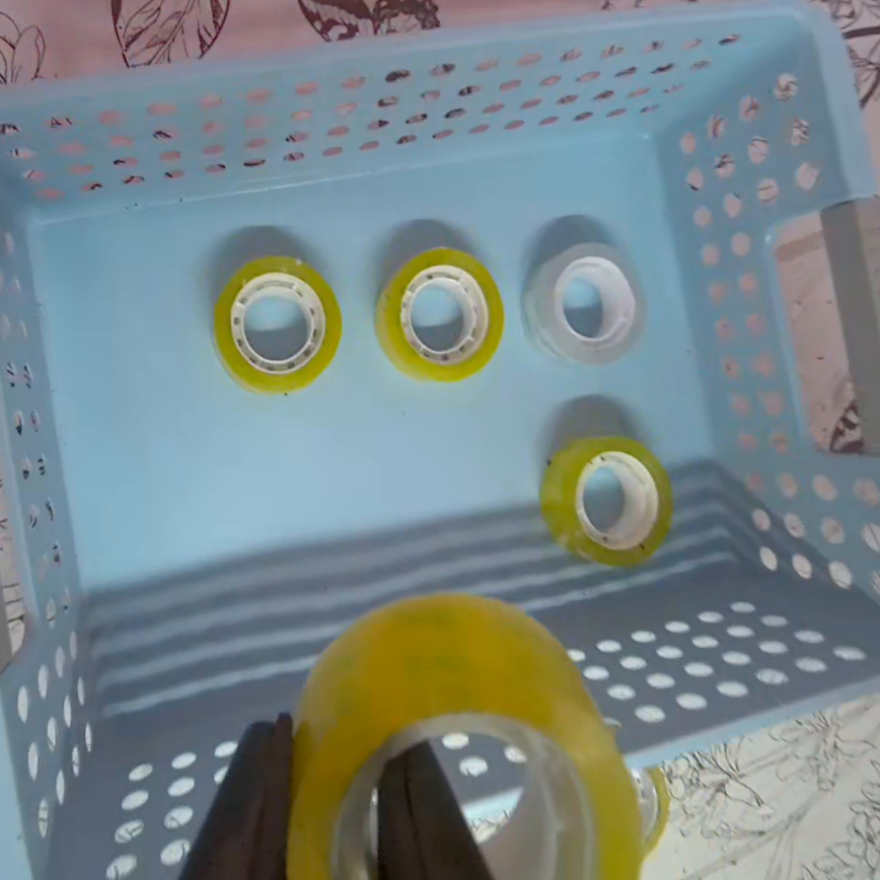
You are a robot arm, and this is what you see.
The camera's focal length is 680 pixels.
In standard image coordinates, where y grows downward, which of the colourless tape roll near x=597, y=267 or the yellow roll near x=625, y=545 has the smaller y value?
The colourless tape roll.
If the gripper is at the image centre, which way, left or right, must it move in the image to get away from the yellow roll near x=625, y=545?
Left.
After a horizontal flip of this frame, like a selfie preview, where would the light blue plastic basket near x=219, y=516 appear: right or left?
Right.
For a loop over y counting down from height-1 in top-left-origin pixel coordinates, which is reached first, the colourless tape roll near x=597, y=267 or the yellow roll near x=625, y=545?
The yellow roll.
If you swept your gaze across the photo from one side edge to the other, which edge, right or left, should you start from to reach the light blue plastic basket near x=219, y=516 as late as possible?
Right.
